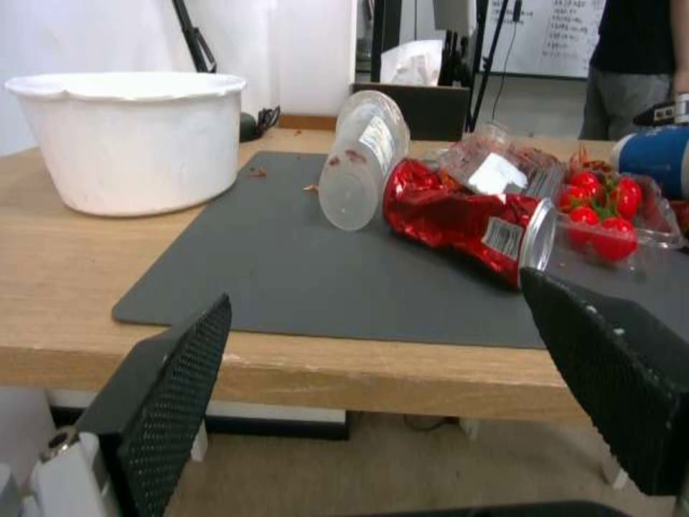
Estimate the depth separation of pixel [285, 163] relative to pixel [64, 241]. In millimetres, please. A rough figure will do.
about 219 millimeters

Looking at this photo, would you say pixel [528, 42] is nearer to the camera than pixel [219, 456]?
no

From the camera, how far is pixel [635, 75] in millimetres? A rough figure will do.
about 1532 millimeters

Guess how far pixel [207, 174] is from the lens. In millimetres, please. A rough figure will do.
about 374 millimeters

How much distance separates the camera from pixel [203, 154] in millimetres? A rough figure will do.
about 361 millimeters

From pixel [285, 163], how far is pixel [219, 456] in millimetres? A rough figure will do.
about 851 millimeters

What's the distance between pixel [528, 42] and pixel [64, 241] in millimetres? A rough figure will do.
about 2792 millimeters

